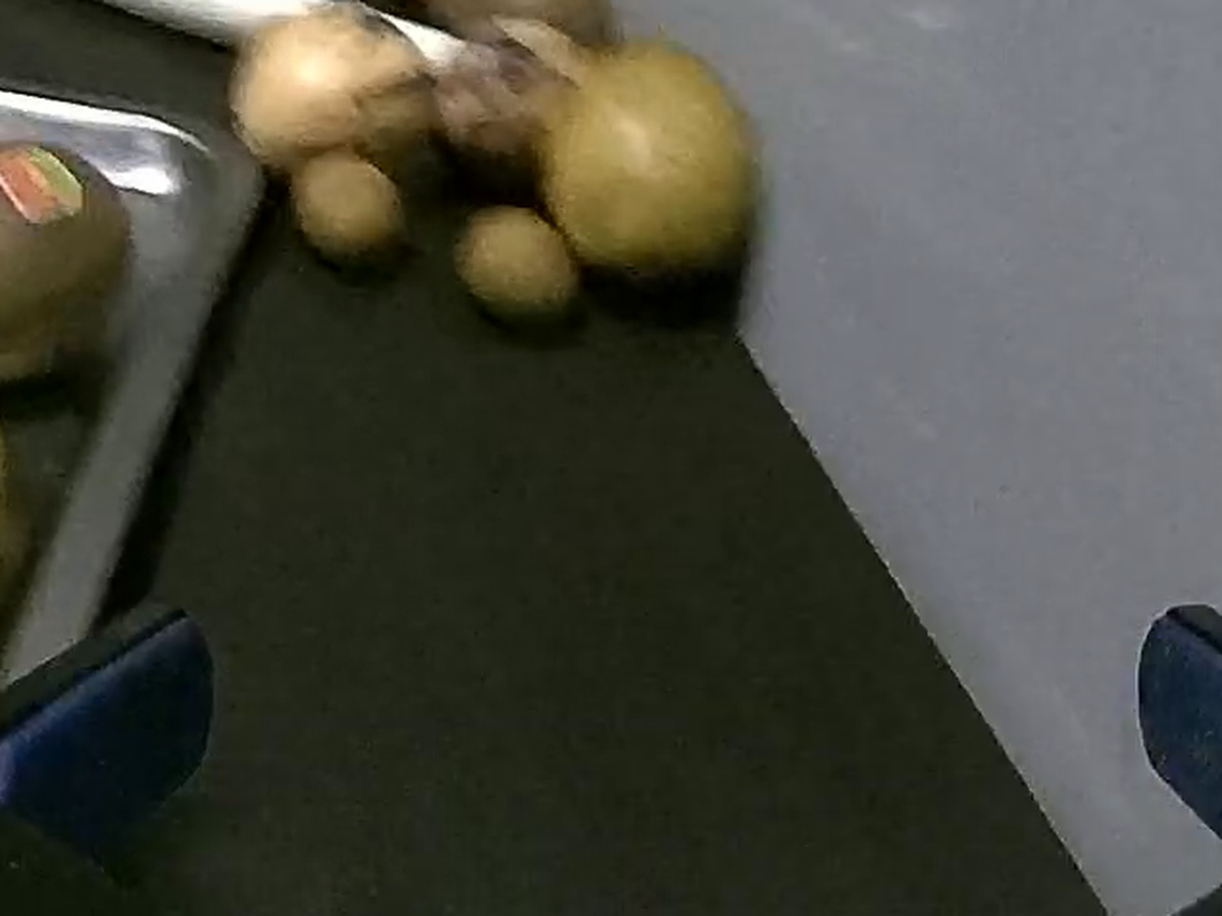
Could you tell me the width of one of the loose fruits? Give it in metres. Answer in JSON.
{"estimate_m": 0.054}
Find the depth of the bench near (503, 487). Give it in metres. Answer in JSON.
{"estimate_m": 0.302}
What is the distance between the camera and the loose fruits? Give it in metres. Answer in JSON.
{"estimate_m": 0.355}
